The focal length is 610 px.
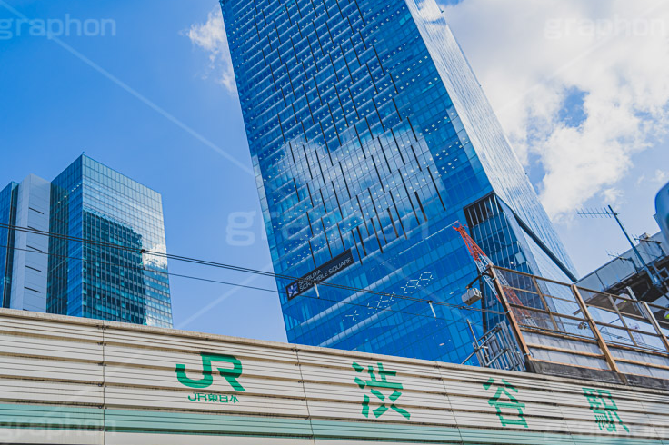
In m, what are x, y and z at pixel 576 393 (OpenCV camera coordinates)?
(7.61, 5.38, 19.15)

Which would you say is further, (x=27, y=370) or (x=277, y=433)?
(x=277, y=433)

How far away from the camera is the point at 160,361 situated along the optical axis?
38.7 feet

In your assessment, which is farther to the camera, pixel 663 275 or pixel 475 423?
pixel 663 275

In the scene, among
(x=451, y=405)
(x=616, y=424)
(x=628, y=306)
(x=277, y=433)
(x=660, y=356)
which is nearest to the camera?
(x=277, y=433)

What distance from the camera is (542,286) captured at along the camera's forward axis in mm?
72293

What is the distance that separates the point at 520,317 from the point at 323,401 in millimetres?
13010

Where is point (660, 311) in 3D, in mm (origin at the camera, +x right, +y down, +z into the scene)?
(16869, 4593, 31662)

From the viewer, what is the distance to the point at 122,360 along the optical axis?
37.2 feet

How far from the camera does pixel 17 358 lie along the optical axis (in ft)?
33.3

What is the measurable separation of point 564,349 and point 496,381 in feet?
16.7

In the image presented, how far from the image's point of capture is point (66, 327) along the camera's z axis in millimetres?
11041

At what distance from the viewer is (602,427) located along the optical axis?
61.3 feet

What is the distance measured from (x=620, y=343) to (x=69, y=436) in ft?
67.7

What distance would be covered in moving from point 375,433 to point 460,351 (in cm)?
6896

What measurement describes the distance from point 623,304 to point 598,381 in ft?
43.6

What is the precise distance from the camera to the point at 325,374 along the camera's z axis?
553 inches

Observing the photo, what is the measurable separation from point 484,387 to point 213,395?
8157 millimetres

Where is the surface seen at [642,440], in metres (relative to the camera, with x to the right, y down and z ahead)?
(9.80, 6.96, 19.43)

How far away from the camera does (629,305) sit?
3187 centimetres

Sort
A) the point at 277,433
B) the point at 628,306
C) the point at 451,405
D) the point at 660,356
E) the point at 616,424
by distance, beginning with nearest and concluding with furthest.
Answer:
1. the point at 277,433
2. the point at 451,405
3. the point at 616,424
4. the point at 660,356
5. the point at 628,306

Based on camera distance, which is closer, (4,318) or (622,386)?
(4,318)

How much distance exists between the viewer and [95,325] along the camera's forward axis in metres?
11.3
